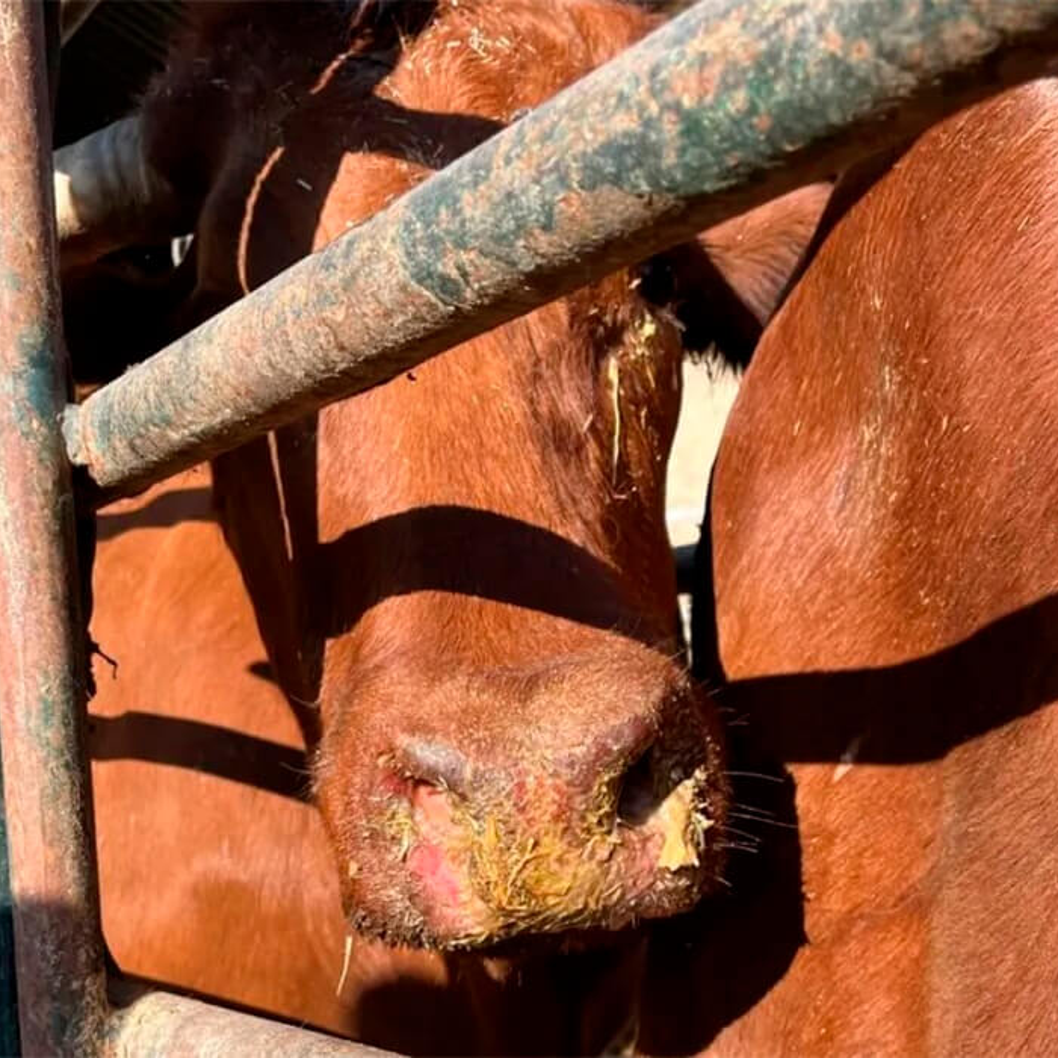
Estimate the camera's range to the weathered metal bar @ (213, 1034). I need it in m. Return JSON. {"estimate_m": 1.4}
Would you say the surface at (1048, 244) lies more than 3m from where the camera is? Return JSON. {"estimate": false}
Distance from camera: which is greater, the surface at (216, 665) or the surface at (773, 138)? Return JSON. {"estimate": "surface at (216, 665)"}
